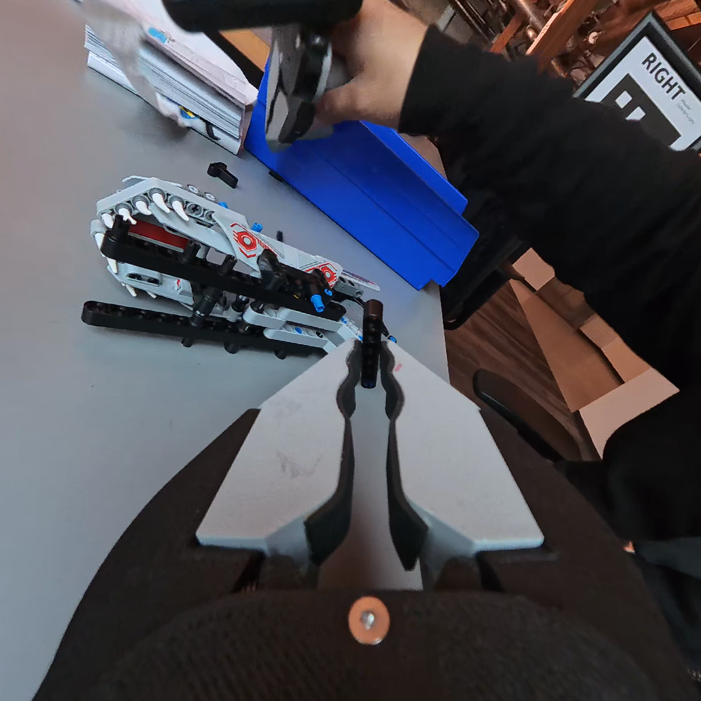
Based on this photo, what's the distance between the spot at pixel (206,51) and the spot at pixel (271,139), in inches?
10.1
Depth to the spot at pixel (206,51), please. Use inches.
19.7
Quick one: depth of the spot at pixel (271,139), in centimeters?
35.6
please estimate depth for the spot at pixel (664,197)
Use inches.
11.1
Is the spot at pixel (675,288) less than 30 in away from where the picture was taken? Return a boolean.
True
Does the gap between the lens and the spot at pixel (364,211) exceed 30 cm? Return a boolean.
True
